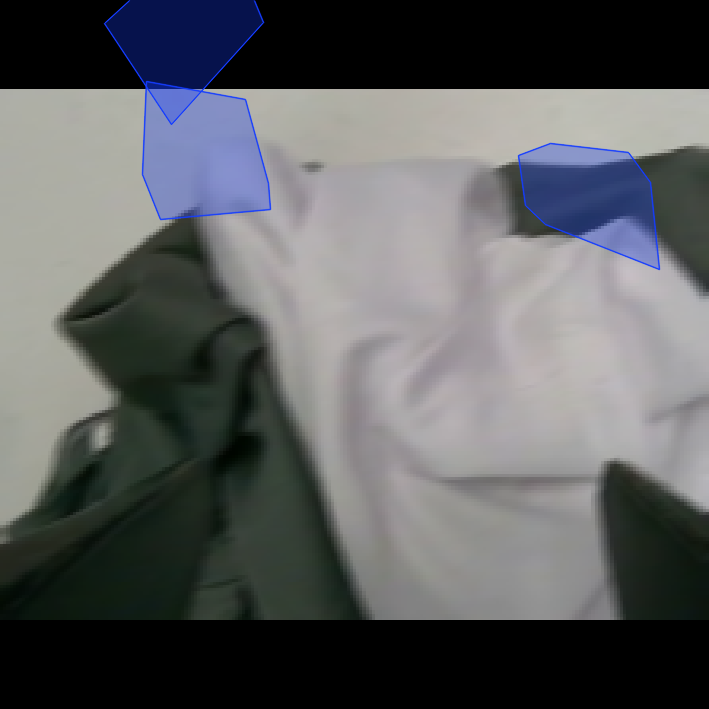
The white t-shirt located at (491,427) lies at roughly 19.8 cm from the camera.
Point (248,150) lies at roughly 23.8 cm from the camera.
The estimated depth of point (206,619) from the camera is 29.3 cm.
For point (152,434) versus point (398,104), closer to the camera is point (152,434).
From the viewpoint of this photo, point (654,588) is 10.9 cm away.
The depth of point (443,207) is 22.1 cm.
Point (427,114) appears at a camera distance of 32.3 cm.
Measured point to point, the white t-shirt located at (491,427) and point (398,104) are 18.6 cm apart.
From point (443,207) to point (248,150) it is 6.6 cm.
